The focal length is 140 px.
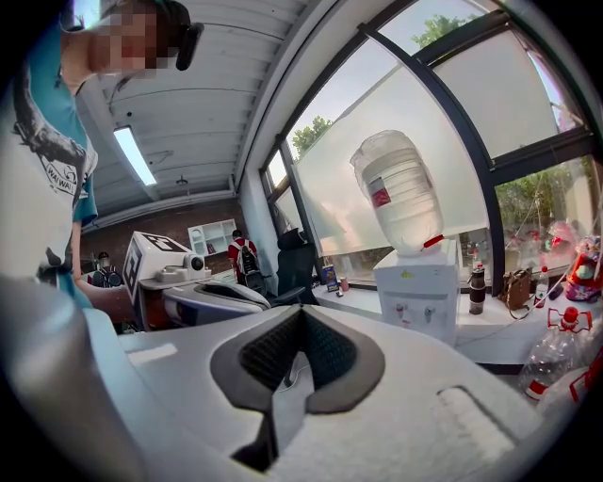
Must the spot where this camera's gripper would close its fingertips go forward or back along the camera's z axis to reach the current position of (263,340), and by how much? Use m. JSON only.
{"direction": "back", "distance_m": 0.045}

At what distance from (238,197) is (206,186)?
0.773m

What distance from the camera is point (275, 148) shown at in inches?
80.66

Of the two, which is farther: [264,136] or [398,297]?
[264,136]

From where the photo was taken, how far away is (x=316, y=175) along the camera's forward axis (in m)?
1.539

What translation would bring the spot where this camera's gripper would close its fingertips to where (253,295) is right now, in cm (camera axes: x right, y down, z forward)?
(-4.3, 0.7, 3.1)

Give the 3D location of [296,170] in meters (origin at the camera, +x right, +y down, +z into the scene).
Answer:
(-0.077, -0.894, 1.797)

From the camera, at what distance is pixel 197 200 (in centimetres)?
256.8

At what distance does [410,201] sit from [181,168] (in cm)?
309.3

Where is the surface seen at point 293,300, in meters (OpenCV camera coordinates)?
(-0.057, 0.415, 0.888)

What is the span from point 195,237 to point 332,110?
121.56 inches

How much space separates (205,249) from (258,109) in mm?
2597

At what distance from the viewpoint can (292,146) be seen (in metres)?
1.784

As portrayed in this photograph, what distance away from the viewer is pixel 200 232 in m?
2.567

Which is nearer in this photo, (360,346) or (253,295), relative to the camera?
(360,346)

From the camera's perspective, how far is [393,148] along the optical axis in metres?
0.396

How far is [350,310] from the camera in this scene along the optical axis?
1089 mm

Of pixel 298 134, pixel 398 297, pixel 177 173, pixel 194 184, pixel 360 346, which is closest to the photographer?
pixel 360 346

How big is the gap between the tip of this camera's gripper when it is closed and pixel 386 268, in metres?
0.493

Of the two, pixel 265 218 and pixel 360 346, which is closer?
pixel 360 346

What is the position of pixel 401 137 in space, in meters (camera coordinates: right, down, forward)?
(0.362, -0.363, 0.391)

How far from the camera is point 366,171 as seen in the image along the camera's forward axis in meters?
0.488

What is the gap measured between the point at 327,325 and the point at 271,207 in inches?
102.39

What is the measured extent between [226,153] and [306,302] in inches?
104.01

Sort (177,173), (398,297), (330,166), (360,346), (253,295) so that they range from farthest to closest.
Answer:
1. (177,173)
2. (330,166)
3. (398,297)
4. (253,295)
5. (360,346)

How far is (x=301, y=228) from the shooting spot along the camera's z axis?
6.817 feet

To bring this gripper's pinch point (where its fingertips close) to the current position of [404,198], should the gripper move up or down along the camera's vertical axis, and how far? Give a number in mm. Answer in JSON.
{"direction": "up", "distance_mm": 184}
